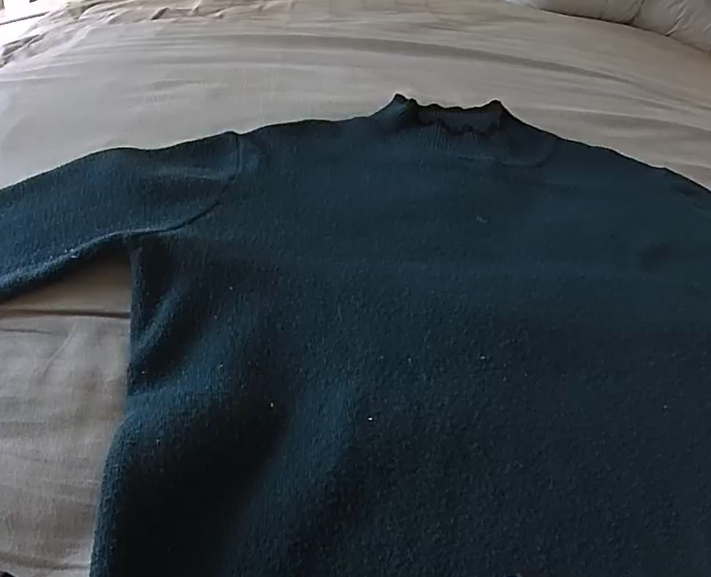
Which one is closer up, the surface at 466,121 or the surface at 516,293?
surface at 516,293
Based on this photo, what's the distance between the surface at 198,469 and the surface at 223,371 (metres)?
0.055
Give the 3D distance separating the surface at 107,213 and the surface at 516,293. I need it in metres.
0.259
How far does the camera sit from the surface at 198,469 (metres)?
0.202
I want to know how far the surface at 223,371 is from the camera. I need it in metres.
0.246
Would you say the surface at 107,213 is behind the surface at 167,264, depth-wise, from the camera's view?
Yes
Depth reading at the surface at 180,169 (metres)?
0.387
